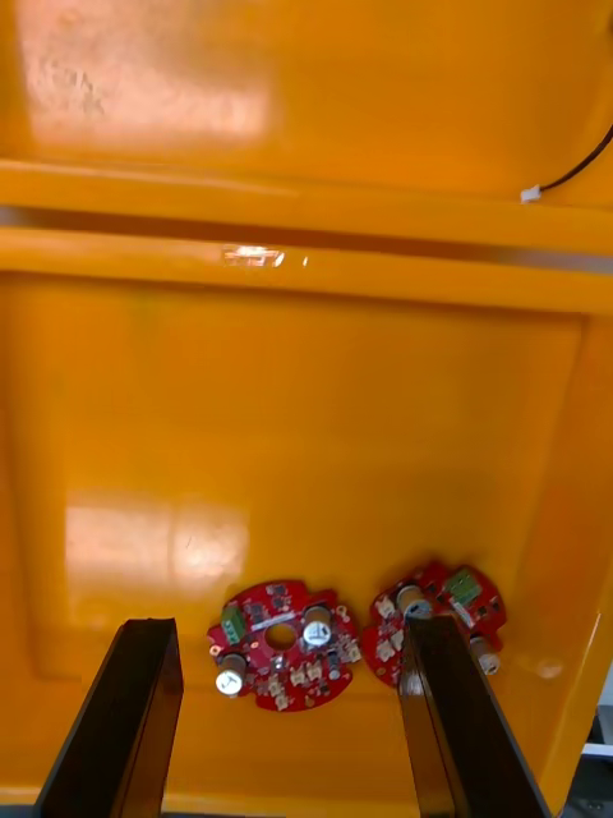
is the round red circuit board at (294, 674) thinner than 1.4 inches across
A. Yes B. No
B. No
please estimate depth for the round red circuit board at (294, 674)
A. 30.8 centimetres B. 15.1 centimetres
A. 30.8 centimetres
